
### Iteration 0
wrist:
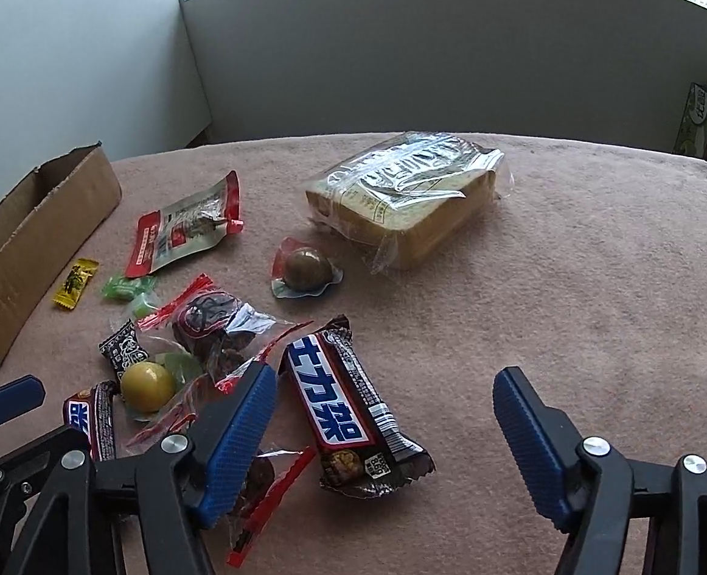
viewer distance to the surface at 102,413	15.0 cm
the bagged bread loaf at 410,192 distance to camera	19.2 cm
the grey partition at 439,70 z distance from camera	62.5 cm
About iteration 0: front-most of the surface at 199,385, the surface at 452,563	The surface at 452,563
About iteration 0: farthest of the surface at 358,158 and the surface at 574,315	The surface at 358,158

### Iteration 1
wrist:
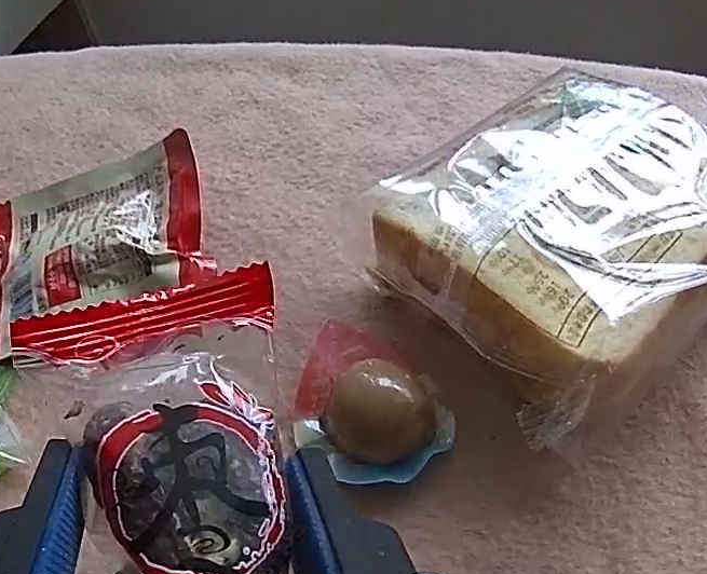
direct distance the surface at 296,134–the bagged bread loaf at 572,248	13.2 cm
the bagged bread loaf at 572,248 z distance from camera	15.5 cm
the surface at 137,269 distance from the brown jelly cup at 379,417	9.2 cm
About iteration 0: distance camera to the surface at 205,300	17.5 cm

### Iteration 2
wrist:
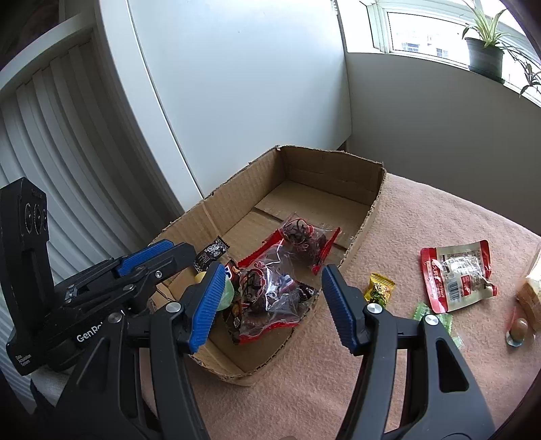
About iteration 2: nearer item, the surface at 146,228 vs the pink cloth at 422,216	The pink cloth at 422,216

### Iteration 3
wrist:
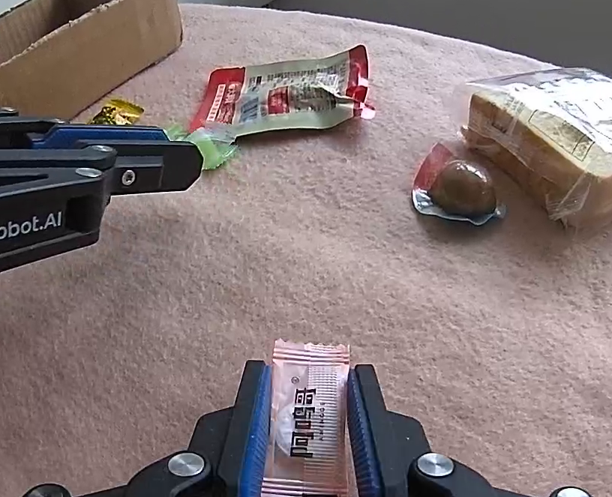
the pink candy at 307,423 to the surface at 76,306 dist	10.8 cm
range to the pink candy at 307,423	11.0 cm
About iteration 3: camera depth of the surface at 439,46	30.6 cm
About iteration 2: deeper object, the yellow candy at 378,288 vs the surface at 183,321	The yellow candy at 378,288
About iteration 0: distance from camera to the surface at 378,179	20.2 cm
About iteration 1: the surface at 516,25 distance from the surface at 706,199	59.5 cm
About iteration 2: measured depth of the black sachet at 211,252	23.2 cm
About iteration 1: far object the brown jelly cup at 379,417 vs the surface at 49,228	The surface at 49,228
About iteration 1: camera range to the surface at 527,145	18.3 cm
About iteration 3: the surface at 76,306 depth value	16.5 cm
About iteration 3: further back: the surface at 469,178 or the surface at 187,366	The surface at 469,178
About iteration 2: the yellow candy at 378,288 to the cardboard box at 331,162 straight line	16.7 cm
